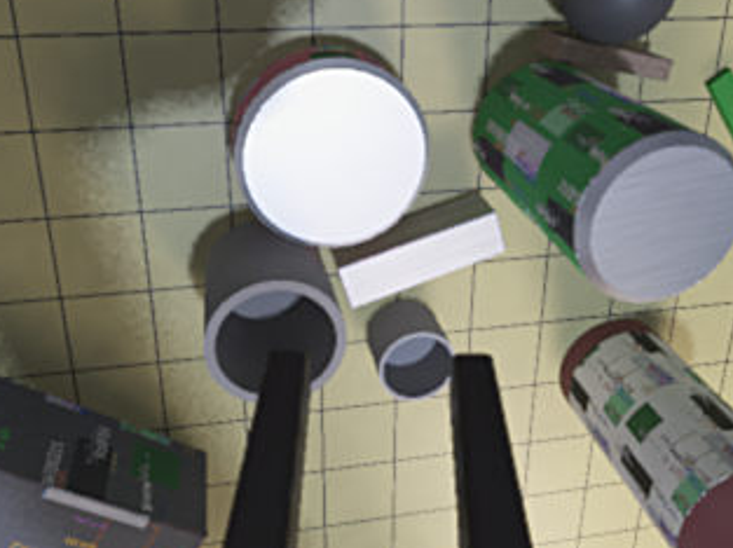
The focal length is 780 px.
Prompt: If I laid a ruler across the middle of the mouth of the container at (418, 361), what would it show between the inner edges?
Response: About 3.5 centimeters.

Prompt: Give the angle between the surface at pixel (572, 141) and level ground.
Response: About 90°.

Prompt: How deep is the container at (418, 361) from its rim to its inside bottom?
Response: About 3.0 centimeters.

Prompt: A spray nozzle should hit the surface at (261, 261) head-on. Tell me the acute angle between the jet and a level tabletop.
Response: About 1°.

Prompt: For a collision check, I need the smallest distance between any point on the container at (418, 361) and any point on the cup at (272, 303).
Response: About 3.3 centimeters.

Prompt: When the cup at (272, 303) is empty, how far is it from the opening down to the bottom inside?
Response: About 6.4 centimeters.

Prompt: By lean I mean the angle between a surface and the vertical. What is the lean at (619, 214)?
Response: About 90°.

